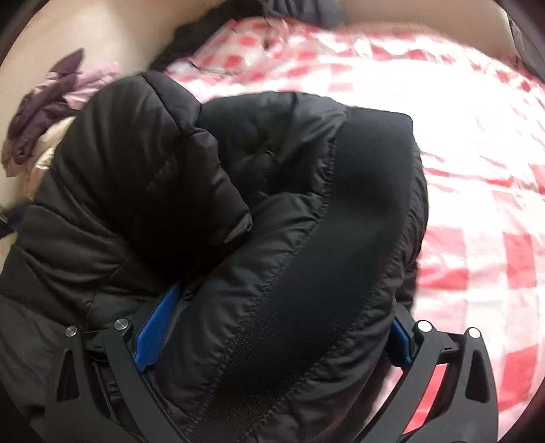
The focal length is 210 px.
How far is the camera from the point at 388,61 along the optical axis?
13.91 inches

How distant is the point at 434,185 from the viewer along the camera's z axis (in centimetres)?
16.2

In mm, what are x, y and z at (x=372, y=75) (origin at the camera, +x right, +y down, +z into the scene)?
(222, -321, 333)

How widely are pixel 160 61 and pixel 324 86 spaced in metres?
0.645

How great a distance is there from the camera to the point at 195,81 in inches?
20.36

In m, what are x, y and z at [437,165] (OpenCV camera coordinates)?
(0.186, -0.064, 0.172)

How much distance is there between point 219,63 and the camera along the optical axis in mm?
559

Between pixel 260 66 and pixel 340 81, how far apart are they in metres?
0.267

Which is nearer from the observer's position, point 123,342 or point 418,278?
point 123,342

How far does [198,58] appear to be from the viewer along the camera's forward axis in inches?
22.65

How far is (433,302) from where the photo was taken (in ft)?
0.367

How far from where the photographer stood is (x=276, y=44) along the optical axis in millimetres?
511

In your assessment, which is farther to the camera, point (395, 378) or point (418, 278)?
point (418, 278)

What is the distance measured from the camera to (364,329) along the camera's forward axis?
2.38 inches

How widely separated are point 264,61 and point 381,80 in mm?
340

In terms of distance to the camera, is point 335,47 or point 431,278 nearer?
point 431,278

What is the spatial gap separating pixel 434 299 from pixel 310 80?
474 mm
